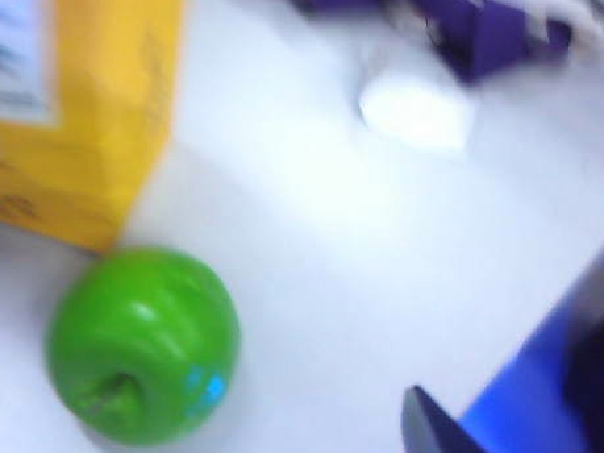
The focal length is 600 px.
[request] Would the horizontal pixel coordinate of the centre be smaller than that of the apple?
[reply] No
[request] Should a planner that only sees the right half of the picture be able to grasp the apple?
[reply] No
